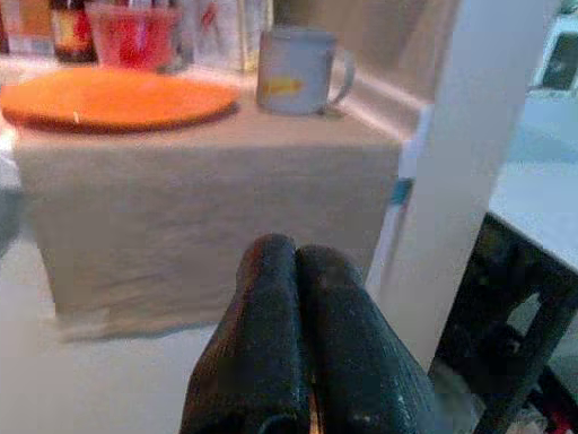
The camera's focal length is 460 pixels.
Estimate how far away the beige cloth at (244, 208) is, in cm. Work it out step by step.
Physical size ≈ 31.1 cm
Edges: (37, 238), (392, 187)
Size in pixels = √((392 - 37)² + (238 - 187)²) = 359 px
Depth = focal length × physical size / size in pixels = 460 × 31.1 / 359 = 39.8 cm
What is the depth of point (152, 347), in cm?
47.6
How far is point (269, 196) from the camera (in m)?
0.400
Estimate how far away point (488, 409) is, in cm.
57.7
